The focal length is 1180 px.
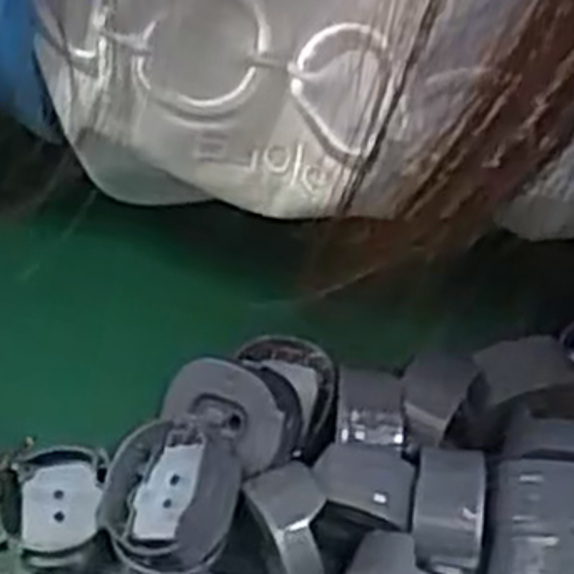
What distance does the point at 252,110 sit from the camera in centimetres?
24.4

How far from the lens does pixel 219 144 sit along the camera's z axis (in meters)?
0.250

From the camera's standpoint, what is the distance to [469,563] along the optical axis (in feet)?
0.773

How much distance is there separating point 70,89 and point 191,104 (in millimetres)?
27

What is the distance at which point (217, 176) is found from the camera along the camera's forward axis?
25.5 centimetres

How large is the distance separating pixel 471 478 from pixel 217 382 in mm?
58

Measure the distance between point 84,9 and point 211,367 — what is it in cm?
8.0

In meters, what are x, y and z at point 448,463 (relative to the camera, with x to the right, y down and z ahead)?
(0.033, 0.036, 0.244)

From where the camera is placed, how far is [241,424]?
0.832ft

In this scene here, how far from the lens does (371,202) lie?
9.46 inches

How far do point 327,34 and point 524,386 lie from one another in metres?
0.088

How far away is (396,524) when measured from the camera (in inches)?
9.32

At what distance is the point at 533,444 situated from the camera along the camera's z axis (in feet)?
0.818

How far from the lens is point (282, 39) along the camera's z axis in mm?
234

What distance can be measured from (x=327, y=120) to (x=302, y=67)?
0.038 feet

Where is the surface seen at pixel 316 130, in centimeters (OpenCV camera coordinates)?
(0.6, -3.2, 24.1)

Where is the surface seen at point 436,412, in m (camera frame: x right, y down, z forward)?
(0.031, 0.027, 0.249)
